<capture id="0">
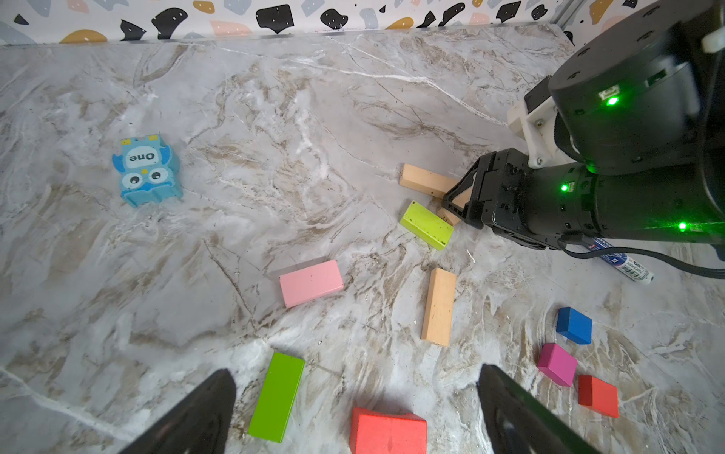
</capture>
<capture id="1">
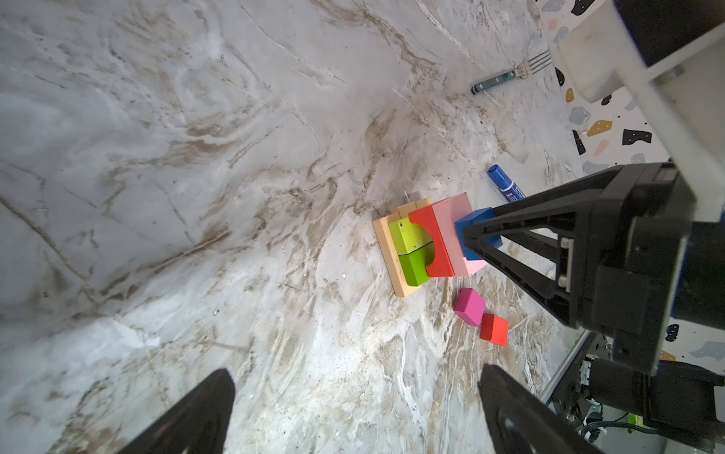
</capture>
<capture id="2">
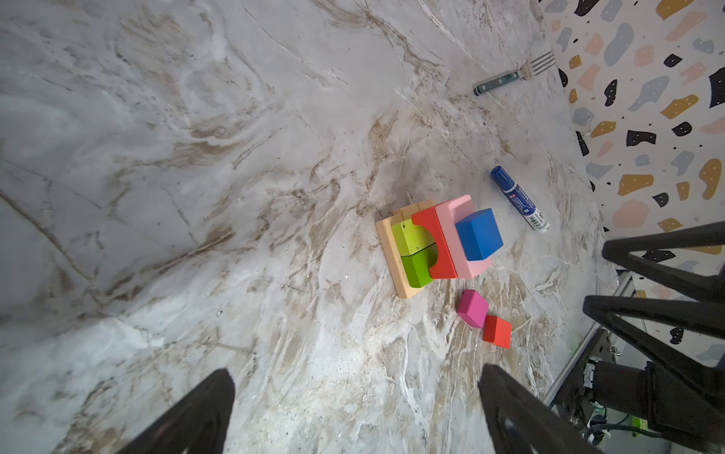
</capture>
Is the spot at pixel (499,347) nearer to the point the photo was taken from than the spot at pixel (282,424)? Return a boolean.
false
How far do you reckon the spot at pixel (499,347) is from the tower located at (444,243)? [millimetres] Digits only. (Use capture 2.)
201
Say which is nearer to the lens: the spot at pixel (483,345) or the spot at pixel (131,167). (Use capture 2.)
spot at pixel (131,167)
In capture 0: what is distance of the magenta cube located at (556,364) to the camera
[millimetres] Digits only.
275
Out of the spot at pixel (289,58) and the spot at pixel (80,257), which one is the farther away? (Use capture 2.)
spot at pixel (289,58)
